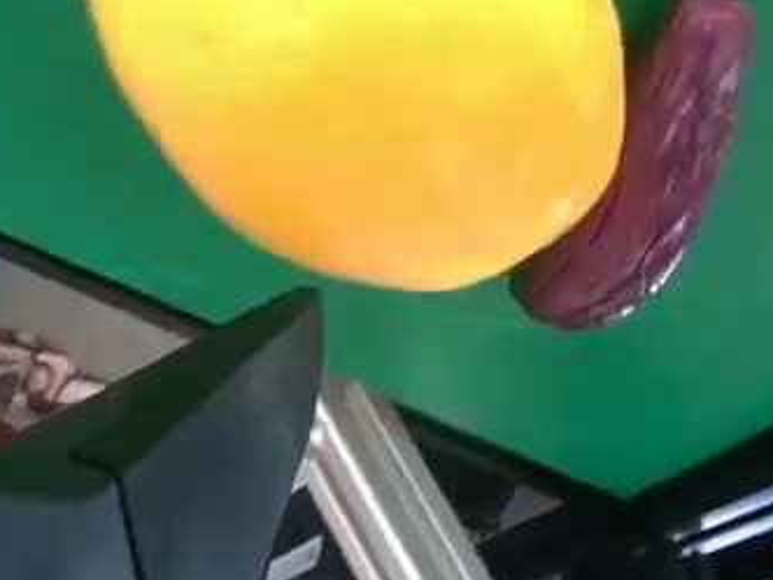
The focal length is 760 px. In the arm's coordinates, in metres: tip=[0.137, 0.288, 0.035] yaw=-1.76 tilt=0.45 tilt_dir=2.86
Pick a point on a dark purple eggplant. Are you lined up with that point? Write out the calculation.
Dark purple eggplant: at (648, 166)
Spot straight below the gripper: (572, 284)
Gap right in the picture ≈ 0.009 m
Gap up in the picture ≈ 0.018 m
Picture right, in the arm's axes = (cos(yaw), sin(yaw)) = (cos(-1.76), sin(-1.76)) = (-0.188, -0.982)
Picture up, in the arm's axes = (-sin(yaw), cos(yaw)) = (0.982, -0.188)
Move = gap right · picture right + gap up · picture up = 0.009 · (-0.188, -0.982) + 0.018 · (0.982, -0.188) = (0.016, -0.012) m
Goal = tip + move = (0.137, 0.288) + (0.016, -0.012) = (0.153, 0.276) m
Distance to move = √(0.016² + (-0.012)²) = 0.02000 m
Lined up (within 0.02 m)? 0.02000 ≥ 0.02, so no
